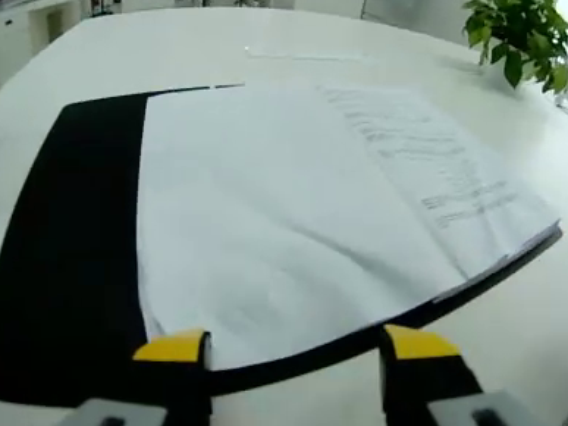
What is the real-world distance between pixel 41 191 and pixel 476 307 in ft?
1.076

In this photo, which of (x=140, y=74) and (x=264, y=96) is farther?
(x=140, y=74)

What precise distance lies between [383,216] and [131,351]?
0.580ft

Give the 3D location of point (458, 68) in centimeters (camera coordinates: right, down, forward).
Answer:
(49.1, -40.0, 70.0)

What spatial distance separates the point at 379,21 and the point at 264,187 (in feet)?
12.211

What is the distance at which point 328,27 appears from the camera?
75.4cm

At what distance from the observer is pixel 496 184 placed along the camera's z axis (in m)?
0.256

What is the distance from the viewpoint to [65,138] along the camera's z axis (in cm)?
24.1

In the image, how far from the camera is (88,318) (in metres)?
0.135

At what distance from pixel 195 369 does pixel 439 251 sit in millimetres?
168

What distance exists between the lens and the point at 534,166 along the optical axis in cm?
33.4

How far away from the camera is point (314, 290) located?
164mm

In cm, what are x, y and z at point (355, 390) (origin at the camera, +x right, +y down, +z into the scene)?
(3.4, 8.7, 13.1)

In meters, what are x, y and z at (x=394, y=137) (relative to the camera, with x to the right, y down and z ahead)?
(0.110, -0.075, 0.289)

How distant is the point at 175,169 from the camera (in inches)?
8.86

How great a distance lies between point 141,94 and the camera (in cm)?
31.6

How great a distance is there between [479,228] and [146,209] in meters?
0.245

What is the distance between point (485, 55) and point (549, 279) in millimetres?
699

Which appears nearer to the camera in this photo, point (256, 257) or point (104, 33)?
point (256, 257)

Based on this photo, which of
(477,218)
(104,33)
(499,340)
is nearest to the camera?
(499,340)

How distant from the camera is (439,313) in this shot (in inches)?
6.51

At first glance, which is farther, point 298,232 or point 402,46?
point 402,46

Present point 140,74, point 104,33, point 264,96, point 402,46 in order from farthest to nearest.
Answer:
1. point 402,46
2. point 104,33
3. point 140,74
4. point 264,96
